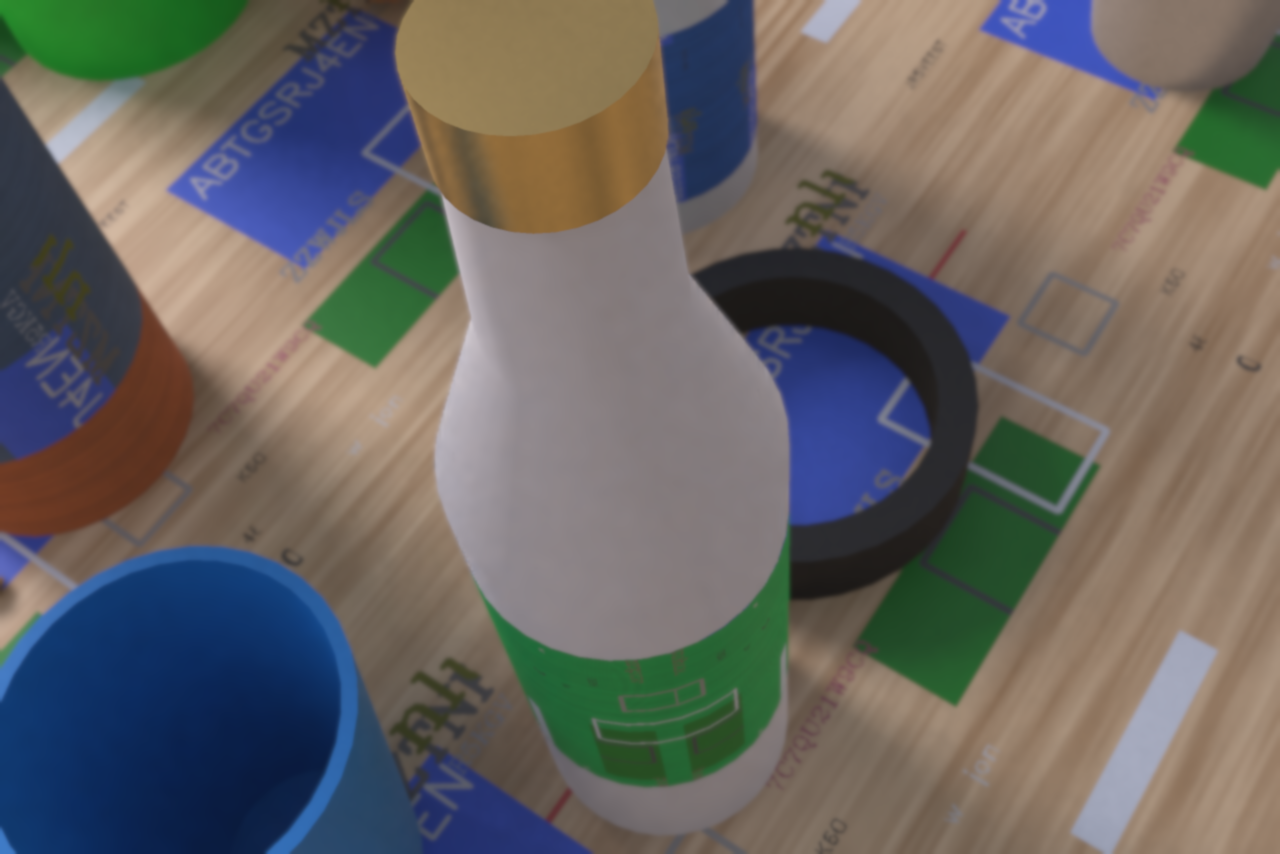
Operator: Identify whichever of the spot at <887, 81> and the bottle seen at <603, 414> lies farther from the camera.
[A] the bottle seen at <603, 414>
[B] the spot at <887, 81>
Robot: [B] the spot at <887, 81>
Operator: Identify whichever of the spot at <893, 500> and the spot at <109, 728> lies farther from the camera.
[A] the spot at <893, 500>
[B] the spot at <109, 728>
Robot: [A] the spot at <893, 500>
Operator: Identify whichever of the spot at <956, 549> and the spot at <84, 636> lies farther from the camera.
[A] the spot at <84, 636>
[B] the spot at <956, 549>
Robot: [B] the spot at <956, 549>
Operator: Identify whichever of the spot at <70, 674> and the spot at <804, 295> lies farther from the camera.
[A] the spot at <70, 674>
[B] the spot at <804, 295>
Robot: [B] the spot at <804, 295>
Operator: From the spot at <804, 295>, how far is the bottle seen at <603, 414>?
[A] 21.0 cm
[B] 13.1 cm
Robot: [A] 21.0 cm
